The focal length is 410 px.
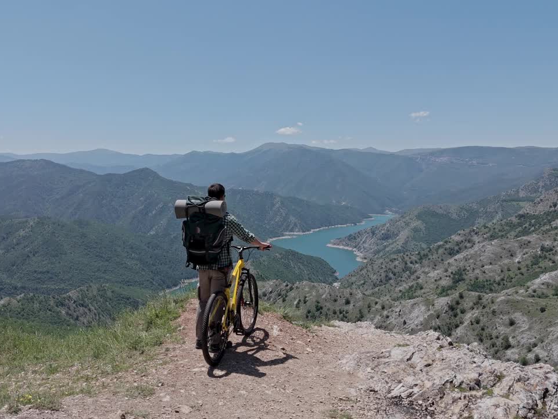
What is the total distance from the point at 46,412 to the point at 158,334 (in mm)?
3462

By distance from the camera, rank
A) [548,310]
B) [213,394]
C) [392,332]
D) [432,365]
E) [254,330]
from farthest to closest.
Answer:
1. [548,310]
2. [392,332]
3. [254,330]
4. [432,365]
5. [213,394]

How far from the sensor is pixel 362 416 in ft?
21.9

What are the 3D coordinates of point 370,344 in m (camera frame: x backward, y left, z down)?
(-11.58, -2.57, 3.85)

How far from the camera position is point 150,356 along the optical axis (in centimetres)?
830

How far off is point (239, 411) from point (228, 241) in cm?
296

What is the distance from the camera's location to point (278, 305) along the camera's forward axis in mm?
13321

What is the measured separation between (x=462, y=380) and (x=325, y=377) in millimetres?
2520

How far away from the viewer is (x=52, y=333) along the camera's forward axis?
13532 mm

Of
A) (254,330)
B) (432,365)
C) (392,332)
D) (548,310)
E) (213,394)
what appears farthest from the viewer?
(548,310)

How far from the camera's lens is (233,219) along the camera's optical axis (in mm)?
7928

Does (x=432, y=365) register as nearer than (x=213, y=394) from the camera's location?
No

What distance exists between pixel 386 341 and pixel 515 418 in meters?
5.99

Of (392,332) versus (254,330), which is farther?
(392,332)

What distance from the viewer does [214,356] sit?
7746mm

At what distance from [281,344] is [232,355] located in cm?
153

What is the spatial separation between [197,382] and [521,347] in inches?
2975

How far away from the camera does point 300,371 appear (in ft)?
26.9

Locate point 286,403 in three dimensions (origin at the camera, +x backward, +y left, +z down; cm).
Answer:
(-673, -12, 323)

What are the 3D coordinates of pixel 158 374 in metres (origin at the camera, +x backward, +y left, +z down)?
(-7.39, 2.22, 3.05)

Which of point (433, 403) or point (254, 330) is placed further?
point (254, 330)

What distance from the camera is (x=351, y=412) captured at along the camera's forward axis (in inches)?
267

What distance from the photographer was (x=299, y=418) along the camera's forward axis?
6.32 metres
